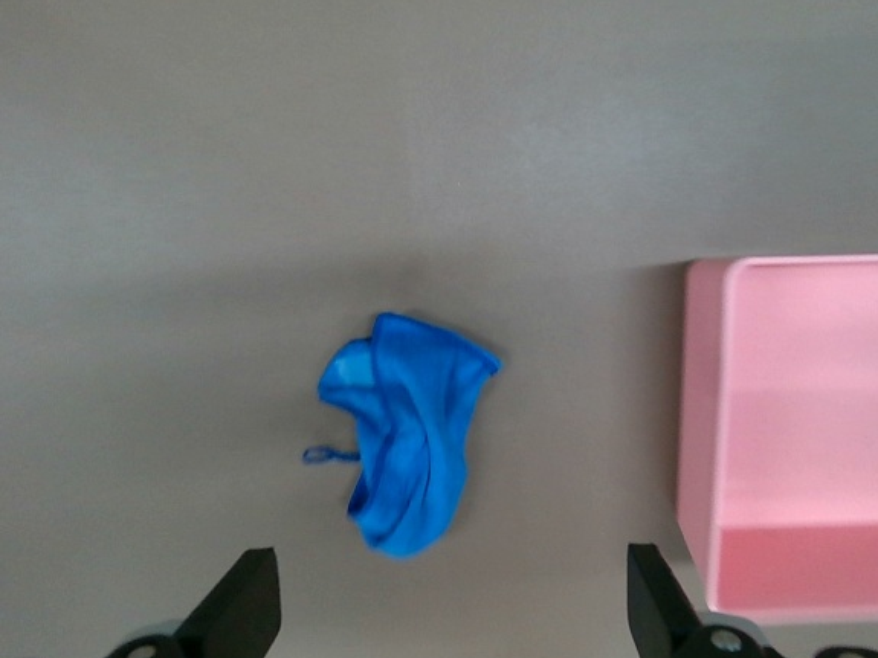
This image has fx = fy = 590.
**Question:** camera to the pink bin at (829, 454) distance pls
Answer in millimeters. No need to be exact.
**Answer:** 471 millimeters

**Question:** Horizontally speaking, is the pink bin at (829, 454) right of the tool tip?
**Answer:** yes

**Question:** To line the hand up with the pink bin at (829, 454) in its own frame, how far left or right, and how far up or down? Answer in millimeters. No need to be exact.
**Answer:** right: 285 millimeters, down: 66 millimeters

